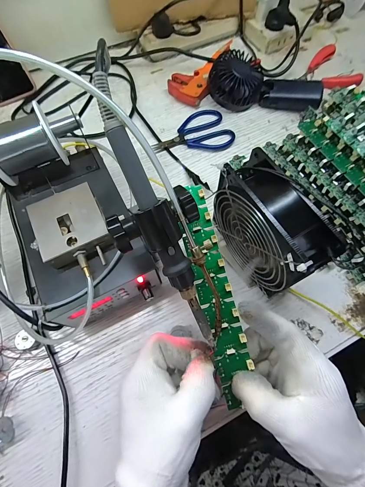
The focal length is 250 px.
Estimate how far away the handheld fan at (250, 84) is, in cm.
40.9
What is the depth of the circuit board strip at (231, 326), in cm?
22.2
